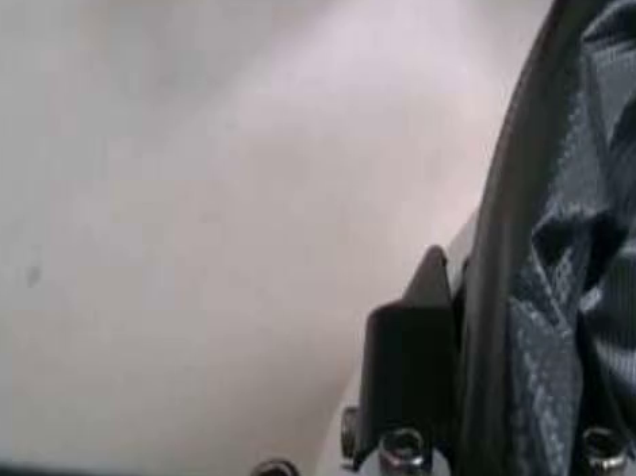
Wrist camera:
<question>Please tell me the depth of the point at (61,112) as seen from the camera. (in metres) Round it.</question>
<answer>The depth is 0.32 metres.</answer>
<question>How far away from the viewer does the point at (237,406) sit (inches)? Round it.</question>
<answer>It's roughly 16 inches from the lens.</answer>
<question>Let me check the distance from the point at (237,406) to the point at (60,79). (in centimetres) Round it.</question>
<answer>I get 18 centimetres.</answer>
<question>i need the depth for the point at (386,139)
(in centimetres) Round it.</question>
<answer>It's 34 centimetres away.</answer>
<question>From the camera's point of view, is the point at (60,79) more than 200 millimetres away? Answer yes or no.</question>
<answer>Yes.</answer>
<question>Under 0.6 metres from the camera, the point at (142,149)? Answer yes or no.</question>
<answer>Yes.</answer>
